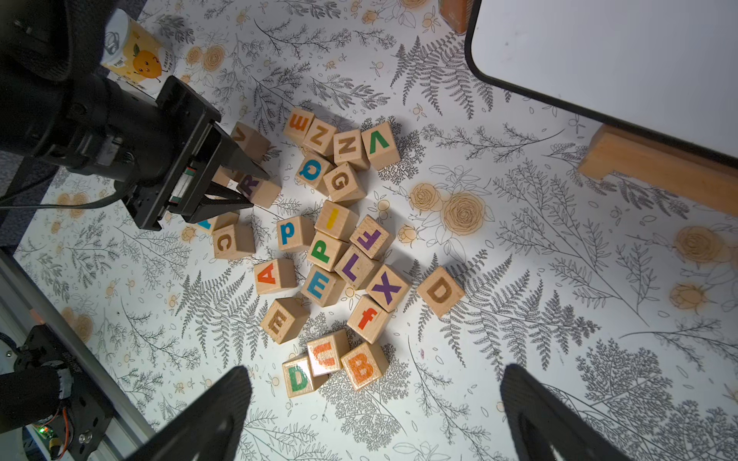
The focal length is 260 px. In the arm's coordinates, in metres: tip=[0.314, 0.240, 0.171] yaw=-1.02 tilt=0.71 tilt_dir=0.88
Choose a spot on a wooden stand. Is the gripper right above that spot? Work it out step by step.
Wooden stand: pixel (654, 168)
Spot straight below the gripper: (418, 324)
Offset right in the picture ≈ 0.163 m
Offset up in the picture ≈ 0.104 m
Picture right, in the arm's axes = (cos(yaw), sin(yaw)) = (cos(-1.02), sin(-1.02)) = (0.523, -0.852)
Picture up, in the arm's axes = (-sin(yaw), cos(yaw)) = (0.852, 0.523)
Move = offset right × picture right + offset up × picture up = 0.163 × (0.523, -0.852) + 0.104 × (0.852, 0.523) = (0.174, -0.084) m
Target = tip + move = (0.314, 0.240) + (0.174, -0.084) = (0.488, 0.156) m
Distance to move = √(0.174² + (-0.084)²) = 0.193 m
Lined up (within 0.02 m)? 0.193 ≥ 0.02, so no
